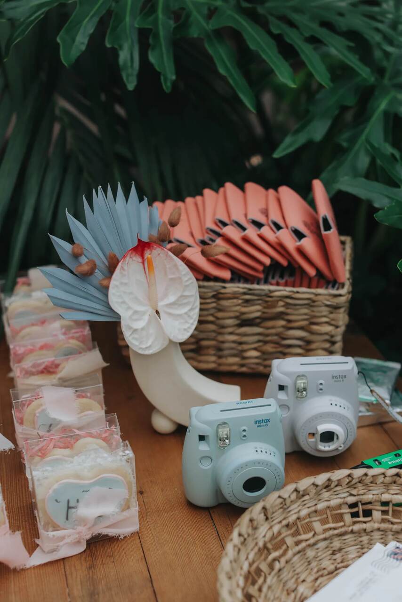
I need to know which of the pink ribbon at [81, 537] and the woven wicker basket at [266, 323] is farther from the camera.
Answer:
woven wicker basket
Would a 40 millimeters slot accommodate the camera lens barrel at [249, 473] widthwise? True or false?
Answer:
False
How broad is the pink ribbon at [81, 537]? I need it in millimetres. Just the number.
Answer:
25
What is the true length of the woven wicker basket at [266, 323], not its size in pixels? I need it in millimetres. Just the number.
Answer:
308
